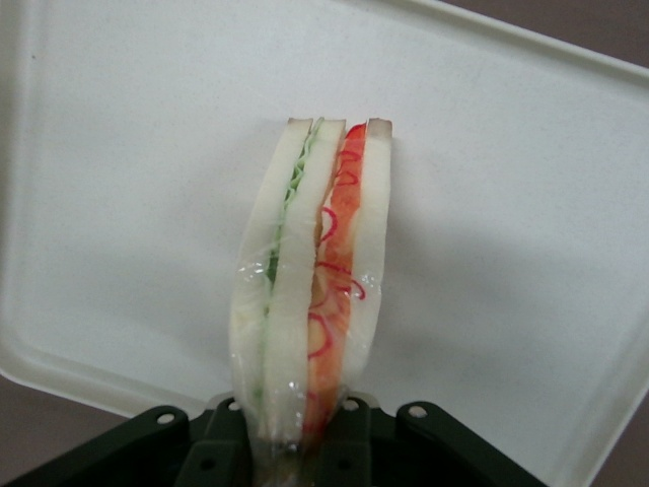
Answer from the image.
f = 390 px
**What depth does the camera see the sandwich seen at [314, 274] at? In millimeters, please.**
133mm.

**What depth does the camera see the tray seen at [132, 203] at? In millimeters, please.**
219mm.

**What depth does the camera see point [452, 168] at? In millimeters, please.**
202mm.

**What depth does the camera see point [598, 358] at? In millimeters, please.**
221mm.

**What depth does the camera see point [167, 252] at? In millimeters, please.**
224mm.

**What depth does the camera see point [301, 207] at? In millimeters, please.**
146mm.

